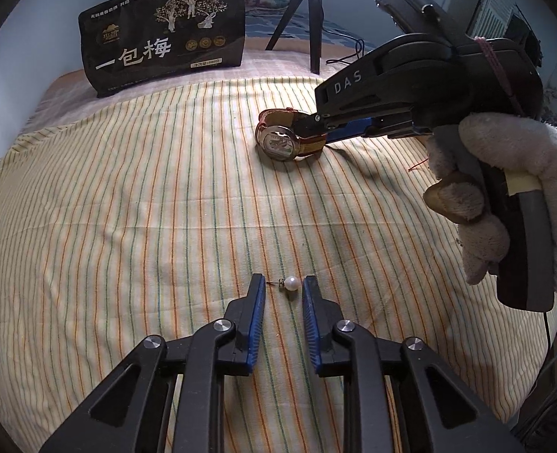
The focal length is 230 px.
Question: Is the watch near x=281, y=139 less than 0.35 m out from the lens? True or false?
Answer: True

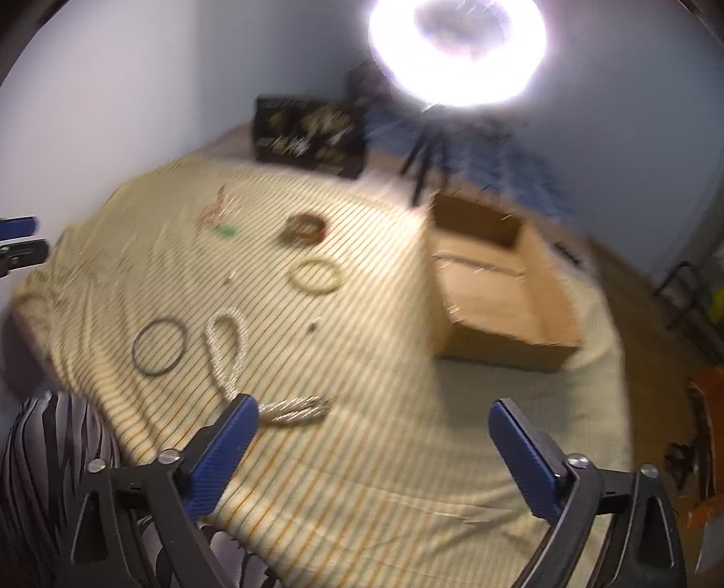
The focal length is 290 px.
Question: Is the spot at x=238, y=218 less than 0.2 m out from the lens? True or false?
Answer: False

